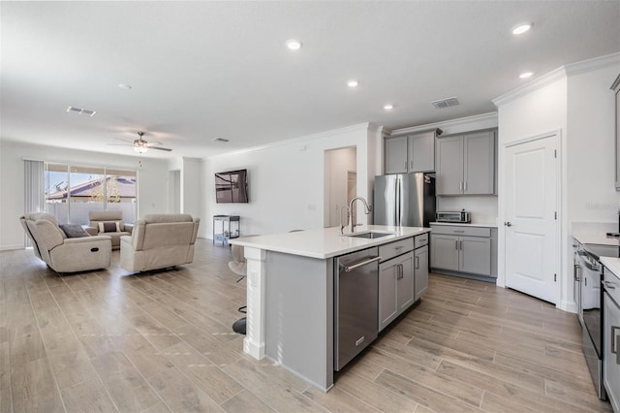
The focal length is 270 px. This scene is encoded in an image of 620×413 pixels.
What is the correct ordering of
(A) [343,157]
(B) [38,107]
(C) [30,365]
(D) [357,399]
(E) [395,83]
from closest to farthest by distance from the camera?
(D) [357,399], (C) [30,365], (E) [395,83], (B) [38,107], (A) [343,157]

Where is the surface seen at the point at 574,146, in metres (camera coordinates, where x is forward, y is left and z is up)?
(3.01, -2.93, 0.66)

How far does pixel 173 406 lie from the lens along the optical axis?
5.24 feet

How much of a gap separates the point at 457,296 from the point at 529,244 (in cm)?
113

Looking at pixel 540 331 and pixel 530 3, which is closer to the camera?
pixel 530 3

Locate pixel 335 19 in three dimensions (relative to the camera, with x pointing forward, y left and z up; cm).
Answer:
(222, -21, 152)

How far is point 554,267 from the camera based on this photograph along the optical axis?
3189 mm

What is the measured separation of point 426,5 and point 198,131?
494 cm

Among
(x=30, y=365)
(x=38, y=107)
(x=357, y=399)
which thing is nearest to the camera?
(x=357, y=399)

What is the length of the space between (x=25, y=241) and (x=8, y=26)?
23.5 feet

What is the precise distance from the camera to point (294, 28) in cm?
233

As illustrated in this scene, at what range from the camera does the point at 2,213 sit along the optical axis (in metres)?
6.75

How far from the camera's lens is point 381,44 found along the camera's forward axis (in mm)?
2551

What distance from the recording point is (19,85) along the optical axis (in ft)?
11.2

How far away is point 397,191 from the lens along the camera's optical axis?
4828 millimetres

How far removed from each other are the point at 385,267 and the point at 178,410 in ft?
5.68

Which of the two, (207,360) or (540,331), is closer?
(207,360)

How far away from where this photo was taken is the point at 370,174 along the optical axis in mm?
5230

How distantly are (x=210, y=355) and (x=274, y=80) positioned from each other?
2.97m

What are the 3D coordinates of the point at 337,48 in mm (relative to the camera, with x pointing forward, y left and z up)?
(2633, -267, 1521)

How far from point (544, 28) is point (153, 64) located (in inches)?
146

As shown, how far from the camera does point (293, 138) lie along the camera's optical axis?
638 cm

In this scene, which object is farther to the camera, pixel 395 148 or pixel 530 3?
pixel 395 148
